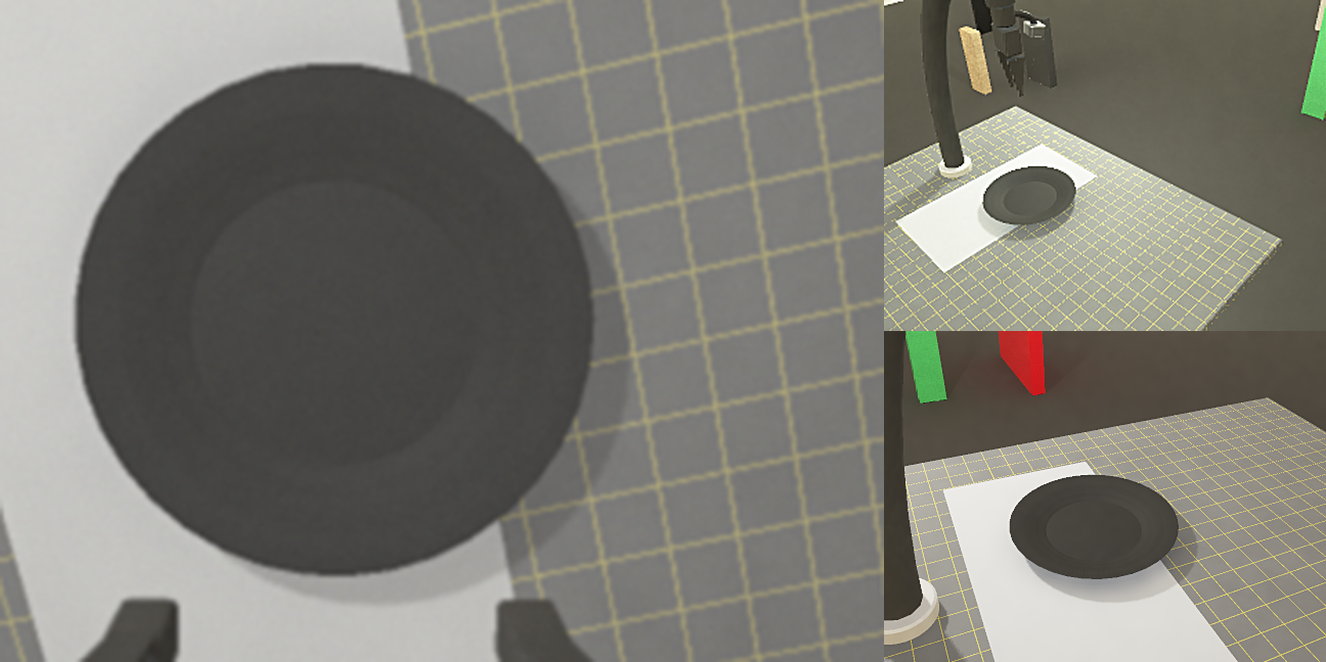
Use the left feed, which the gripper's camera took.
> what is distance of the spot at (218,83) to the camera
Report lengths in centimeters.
The spot at (218,83) sits about 41.0 centimeters away.
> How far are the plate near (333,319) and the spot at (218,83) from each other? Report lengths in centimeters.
The distance is about 12.2 centimeters.
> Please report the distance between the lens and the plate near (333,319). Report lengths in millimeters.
Approximately 427 millimeters.
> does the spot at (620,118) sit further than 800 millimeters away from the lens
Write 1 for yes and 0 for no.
0
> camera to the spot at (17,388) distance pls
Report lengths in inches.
I'd say 16.7 inches.
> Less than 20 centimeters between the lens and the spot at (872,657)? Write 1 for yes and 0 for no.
0
